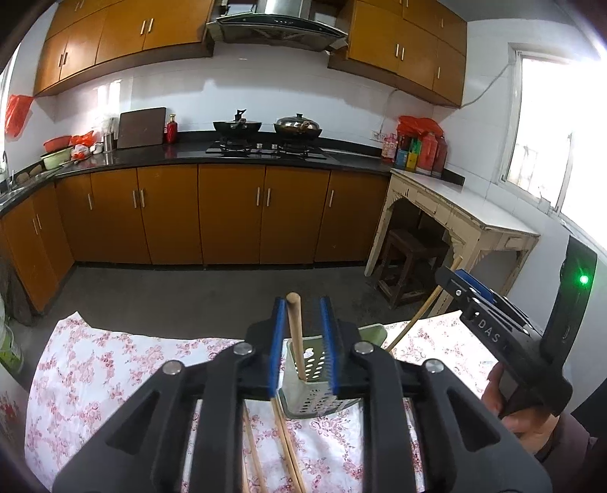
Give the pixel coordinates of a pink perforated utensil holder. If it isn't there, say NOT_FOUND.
NOT_FOUND

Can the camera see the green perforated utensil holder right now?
yes

